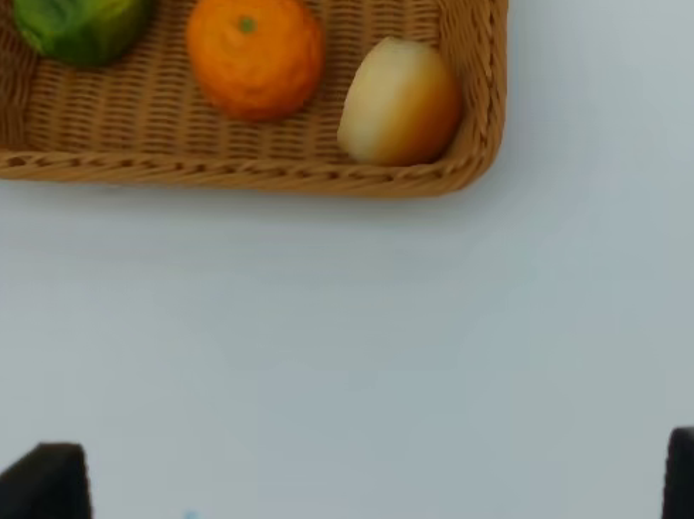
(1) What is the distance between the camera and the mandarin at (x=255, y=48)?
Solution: Its depth is about 0.439 m.
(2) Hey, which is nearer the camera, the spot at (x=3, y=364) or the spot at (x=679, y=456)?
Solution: The spot at (x=679, y=456) is nearer the lens.
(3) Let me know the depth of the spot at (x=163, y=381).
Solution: 0.449 m or so.
